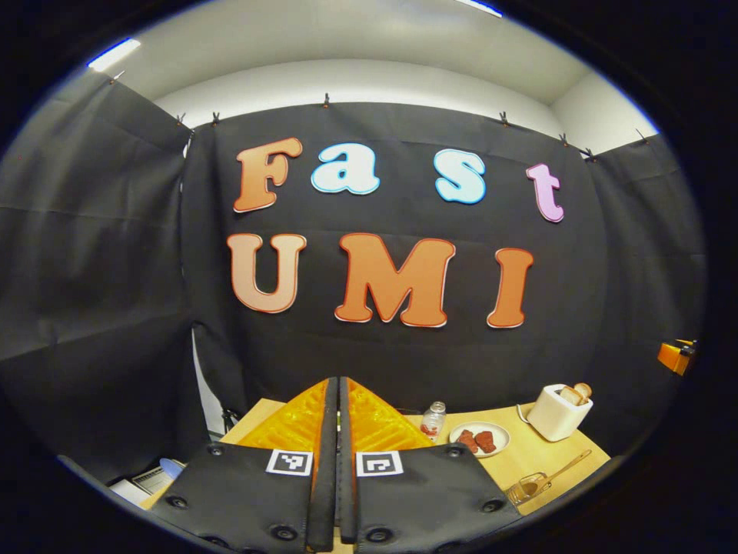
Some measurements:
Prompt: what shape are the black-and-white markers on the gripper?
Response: roughly square

Prompt: what's the real distance the small jar at x=433, y=419 to point x=475, y=218
In mm, please.
Response: 702 millimeters

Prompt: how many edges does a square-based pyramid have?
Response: 8 edges

Prompt: Who's closer to the camera, the small jar at x=433, y=419 or point x=379, y=101?
Response: The small jar at x=433, y=419

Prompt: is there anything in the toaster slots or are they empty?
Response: The toaster is loaded, with bread sticking out of the top.

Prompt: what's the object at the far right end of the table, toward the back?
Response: It's a white toaster.

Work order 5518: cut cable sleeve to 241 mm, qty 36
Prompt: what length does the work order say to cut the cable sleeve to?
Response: The sleeve should be cut to 241 mm.

